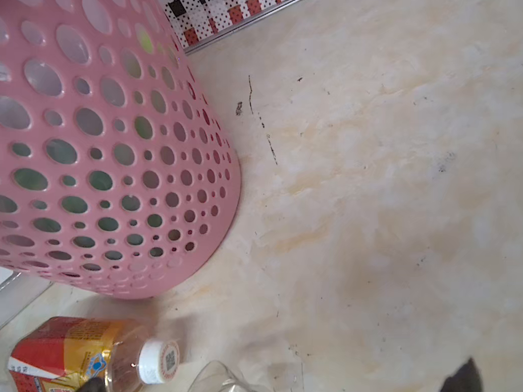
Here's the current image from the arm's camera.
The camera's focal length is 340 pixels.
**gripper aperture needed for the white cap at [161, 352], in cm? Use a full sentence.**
To fit around the white cap at [161, 352], the fingers should spread 3.0 cm.

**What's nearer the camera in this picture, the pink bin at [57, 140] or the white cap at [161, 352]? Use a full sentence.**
In the depth comparison of the pink bin at [57, 140] and the white cap at [161, 352], the closer one is the pink bin.

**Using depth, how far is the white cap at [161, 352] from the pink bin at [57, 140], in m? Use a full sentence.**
The pink bin at [57, 140] lies at a distance from the white cap at [161, 352] of about 0.162 m.

